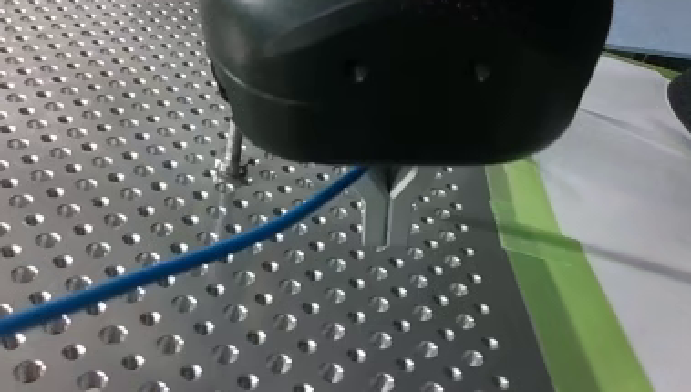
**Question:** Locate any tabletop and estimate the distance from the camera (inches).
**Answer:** <90, 79>, 13.2 inches

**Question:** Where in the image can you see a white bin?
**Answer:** I can't tell, because I don't see any white bin.

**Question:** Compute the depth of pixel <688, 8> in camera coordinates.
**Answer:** 31.5 inches

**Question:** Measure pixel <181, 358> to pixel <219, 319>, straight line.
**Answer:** 0.9 inches

